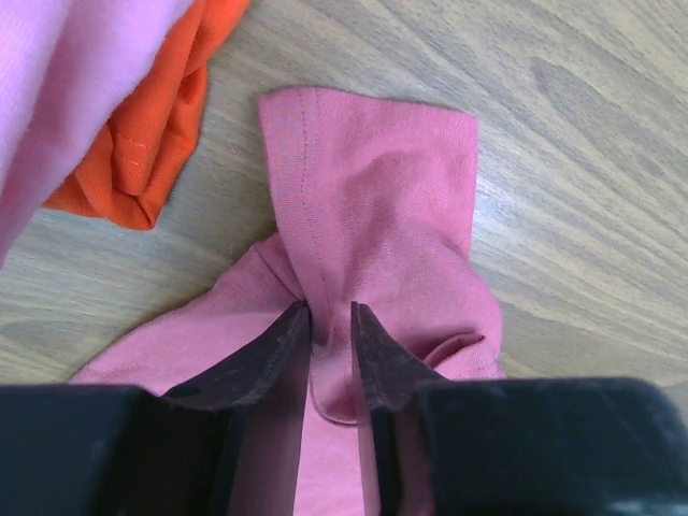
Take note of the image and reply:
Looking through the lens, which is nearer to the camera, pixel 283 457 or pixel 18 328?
pixel 283 457

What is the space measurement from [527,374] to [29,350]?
22.7 centimetres

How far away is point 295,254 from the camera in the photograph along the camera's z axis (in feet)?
0.498

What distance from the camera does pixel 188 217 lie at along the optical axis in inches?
5.90

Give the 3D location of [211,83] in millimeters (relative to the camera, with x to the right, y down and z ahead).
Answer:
(-44, -58, 134)

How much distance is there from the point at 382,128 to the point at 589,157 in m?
0.096

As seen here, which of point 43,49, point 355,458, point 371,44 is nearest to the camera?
point 43,49

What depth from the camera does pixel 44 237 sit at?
0.463 ft

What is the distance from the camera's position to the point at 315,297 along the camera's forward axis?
0.516ft

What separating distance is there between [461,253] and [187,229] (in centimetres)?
10.9

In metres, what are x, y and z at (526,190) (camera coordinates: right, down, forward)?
(0.076, -0.031, 0.177)

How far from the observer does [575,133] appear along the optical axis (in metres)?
0.172

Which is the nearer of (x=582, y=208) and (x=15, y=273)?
(x=15, y=273)

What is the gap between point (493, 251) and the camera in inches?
7.32

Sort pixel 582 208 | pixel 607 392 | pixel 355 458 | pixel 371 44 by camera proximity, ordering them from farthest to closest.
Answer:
1. pixel 355 458
2. pixel 582 208
3. pixel 371 44
4. pixel 607 392

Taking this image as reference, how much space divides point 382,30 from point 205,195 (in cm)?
8.2

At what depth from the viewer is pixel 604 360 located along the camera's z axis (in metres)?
0.233

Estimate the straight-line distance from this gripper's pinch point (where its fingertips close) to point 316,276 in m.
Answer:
0.014

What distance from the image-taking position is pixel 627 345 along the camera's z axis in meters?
0.233

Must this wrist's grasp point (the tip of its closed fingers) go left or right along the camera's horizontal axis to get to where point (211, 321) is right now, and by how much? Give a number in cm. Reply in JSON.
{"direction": "left", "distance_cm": 4.6}

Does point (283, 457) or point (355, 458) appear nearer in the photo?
point (283, 457)

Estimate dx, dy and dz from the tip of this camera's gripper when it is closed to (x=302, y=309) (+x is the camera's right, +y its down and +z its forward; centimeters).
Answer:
(-0.8, -0.2, -1.6)

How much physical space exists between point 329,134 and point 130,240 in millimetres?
79

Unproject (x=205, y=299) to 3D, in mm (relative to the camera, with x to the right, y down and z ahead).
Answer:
(-53, 13, 159)

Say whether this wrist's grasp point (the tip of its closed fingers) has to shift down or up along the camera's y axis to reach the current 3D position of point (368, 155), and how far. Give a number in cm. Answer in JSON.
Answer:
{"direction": "up", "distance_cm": 5.5}

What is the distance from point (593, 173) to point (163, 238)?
179 mm

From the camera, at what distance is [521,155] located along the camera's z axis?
170 millimetres
